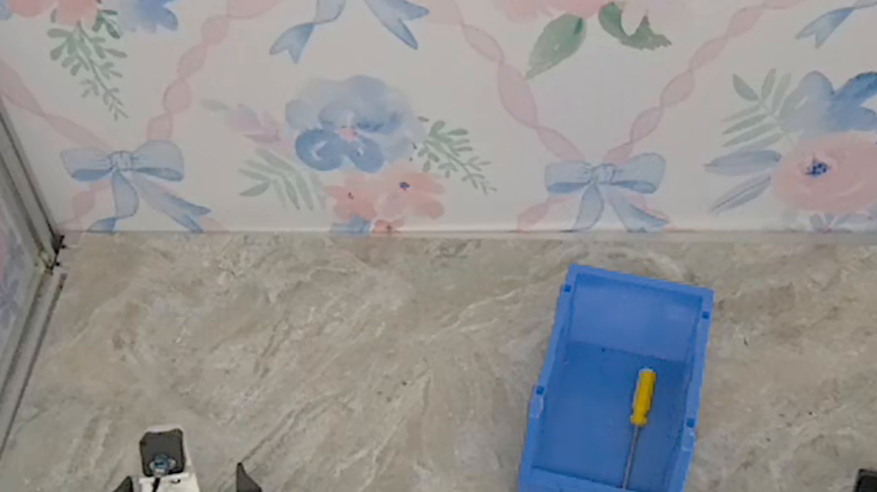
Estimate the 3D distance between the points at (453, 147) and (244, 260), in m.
0.287
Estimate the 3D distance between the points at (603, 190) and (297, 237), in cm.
37.6
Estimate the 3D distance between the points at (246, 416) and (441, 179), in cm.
36.7
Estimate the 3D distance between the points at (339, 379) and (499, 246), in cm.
26.8
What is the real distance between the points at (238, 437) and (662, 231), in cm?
57.6
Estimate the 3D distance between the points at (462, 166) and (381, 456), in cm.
36.8
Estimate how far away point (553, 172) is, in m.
1.189
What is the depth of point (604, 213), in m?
1.239
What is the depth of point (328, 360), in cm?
111.4
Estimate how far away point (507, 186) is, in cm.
120.5
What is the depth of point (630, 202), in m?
1.225
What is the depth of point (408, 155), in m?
1.170
